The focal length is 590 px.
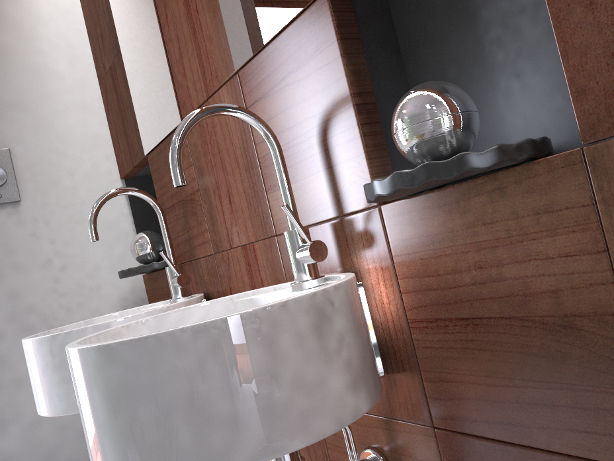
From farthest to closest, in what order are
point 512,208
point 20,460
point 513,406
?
point 20,460
point 513,406
point 512,208

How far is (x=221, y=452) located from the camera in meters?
0.64

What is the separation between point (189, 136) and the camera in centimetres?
136

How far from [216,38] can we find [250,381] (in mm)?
746

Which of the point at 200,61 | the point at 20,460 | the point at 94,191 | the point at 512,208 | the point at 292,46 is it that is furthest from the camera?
the point at 94,191

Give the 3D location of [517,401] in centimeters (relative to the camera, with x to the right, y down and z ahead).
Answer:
(24, 20, 68)

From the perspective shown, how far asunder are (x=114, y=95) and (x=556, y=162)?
151 cm

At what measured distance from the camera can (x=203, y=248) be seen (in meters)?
1.42

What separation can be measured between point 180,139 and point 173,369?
35 centimetres

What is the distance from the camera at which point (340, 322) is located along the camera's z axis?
73cm

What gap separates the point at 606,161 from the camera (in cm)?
54

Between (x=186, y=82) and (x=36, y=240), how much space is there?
2.58 ft

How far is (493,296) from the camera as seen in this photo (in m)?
0.68

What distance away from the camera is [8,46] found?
179cm

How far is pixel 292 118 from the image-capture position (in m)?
0.97

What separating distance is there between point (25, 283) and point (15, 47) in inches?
28.7

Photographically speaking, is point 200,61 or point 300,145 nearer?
point 300,145

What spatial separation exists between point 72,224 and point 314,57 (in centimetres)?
121

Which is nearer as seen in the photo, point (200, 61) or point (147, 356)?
point (147, 356)

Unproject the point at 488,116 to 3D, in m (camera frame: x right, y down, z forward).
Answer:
(0.24, -0.15, 0.78)

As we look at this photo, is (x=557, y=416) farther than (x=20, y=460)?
No

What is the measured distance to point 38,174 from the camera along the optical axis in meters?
1.79

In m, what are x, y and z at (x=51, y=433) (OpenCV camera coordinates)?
(-0.74, 0.59, 1.71)
